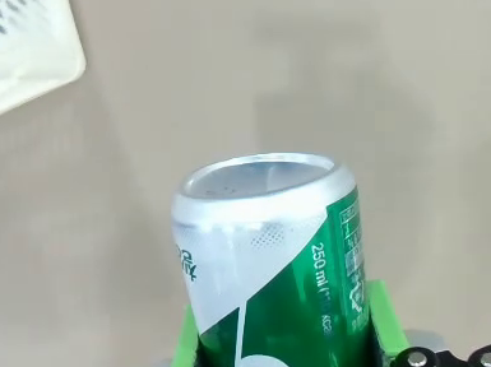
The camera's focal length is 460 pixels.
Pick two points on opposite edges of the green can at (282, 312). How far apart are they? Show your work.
Physical span ≈ 4.6 cm
Edges: (196, 321), (366, 304)
Span in the image = √((366 − 196)² + (321 − 304)²) = 171 px
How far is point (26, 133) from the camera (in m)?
0.35
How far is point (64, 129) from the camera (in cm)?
34.9
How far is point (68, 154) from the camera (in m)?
0.35
